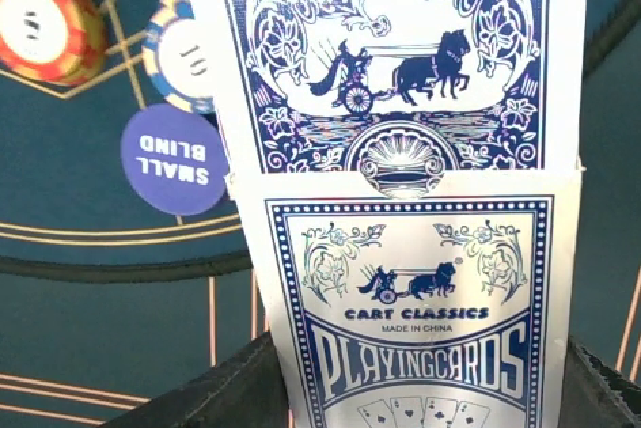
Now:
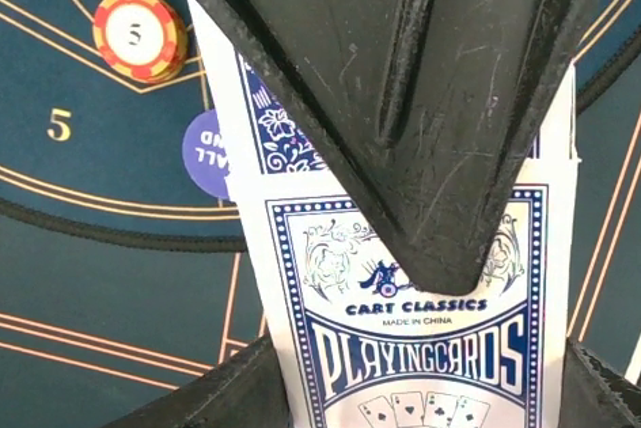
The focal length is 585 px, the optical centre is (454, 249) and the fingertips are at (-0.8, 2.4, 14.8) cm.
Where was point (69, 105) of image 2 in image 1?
out of view
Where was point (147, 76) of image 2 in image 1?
[59, 77]
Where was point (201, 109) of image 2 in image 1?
[135, 109]
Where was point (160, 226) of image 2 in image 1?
[117, 255]
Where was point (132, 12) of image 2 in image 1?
out of view
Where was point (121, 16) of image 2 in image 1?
[11, 5]
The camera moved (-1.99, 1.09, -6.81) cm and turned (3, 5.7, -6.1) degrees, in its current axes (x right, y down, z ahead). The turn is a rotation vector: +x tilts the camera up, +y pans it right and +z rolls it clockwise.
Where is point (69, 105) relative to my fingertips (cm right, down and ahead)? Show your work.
Match in image 1: out of view, so can't triangulate
Depth ≈ 30.0 cm
Right of the camera ≈ -20.0 cm
Down from the camera ≈ -7.5 cm
From the fingertips = (right, down, depth) - fingertips = (-20.0, -7.5, 30.0) - (-0.8, 2.4, 14.8) = (-19.2, -9.9, 15.2) cm
Would the fingertips close on that exact spot? no
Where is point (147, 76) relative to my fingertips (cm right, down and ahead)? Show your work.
Match in image 1: (59, 77)
Lens distortion: small
Without the rotation = (59, 77) rotated by (-3, -5.7, 6.1) degrees = (-4, 52)
Shift in x = -4 - 147 = -151 px
Pixels from centre = -4 - 454 = -458 px
Depth = (focal length · move right - pixels from centre · move ahead) / shift = (585 · (-1.99) - (-458) · (-6.81)) / (-151) = (-1164.15 - 3118.98) / (-151) = -4283.13 / (-151) = 28.4 cm
Right of the camera ≈ -15.1 cm
Down from the camera ≈ -8.4 cm
From the fingertips = (right, down, depth) - fingertips = (-15.1, -8.4, 28.4) - (-0.8, 2.4, 14.8) = (-14.3, -10.8, 13.6) cm
Would the fingertips close on that exact spot? no
